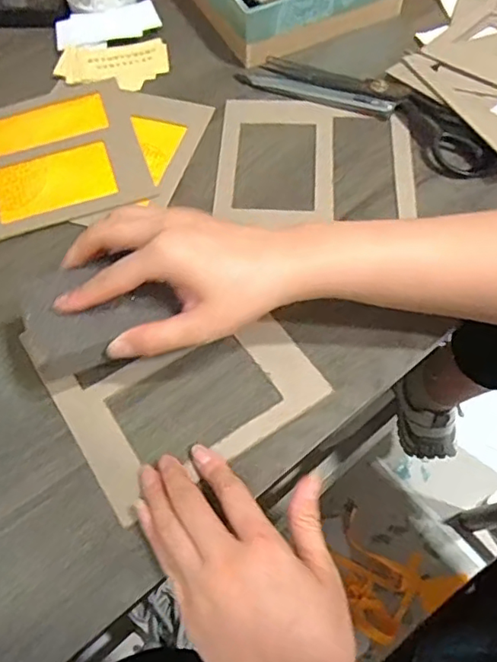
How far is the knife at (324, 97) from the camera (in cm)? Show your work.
Edge pixels: (235, 74), (393, 112)
True span across the line of sight ≈ 15.6 cm
Apparent span = √((393 - 235)² + (112 - 74)²) = 163 px
Focal length ≈ 550 px
Distance from the camera = focal length × true span / apparent span = 550 × 15.6 / 163 = 52.6 cm
